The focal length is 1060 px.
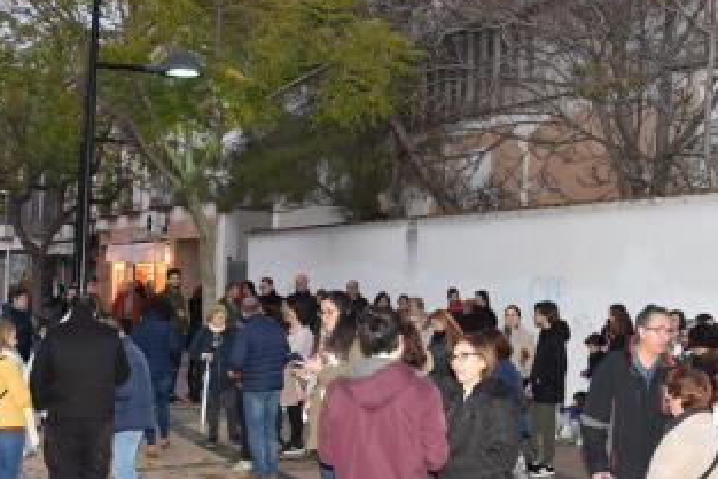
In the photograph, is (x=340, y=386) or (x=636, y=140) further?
(x=636, y=140)

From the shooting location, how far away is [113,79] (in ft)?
57.9

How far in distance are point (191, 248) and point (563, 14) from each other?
61.4 feet

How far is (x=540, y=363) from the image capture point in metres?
11.5

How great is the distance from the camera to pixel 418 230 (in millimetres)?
18547

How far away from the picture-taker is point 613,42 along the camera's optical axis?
56.8ft

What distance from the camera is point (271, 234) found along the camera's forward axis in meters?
24.1

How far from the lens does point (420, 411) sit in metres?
4.93

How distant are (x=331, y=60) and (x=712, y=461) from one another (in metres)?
14.0

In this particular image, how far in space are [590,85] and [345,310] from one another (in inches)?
380

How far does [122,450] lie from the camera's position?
8.33 metres

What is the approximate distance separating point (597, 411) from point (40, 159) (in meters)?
24.4

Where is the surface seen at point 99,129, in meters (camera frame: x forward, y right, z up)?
(24.61, -5.99, 2.53)

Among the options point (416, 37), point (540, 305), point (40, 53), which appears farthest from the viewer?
point (416, 37)

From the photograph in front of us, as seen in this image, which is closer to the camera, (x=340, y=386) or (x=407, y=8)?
(x=340, y=386)

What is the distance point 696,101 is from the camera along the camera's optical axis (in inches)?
713

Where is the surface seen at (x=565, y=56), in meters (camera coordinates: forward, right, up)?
(18.43, 3.53, 3.12)

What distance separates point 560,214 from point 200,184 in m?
7.30

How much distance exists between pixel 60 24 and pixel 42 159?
12112mm

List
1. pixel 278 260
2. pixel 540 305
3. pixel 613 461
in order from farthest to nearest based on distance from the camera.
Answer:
pixel 278 260
pixel 540 305
pixel 613 461

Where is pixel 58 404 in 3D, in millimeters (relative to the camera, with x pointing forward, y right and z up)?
(7539, -2168, -1190)

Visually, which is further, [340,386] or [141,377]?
[141,377]

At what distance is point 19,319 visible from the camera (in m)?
13.9
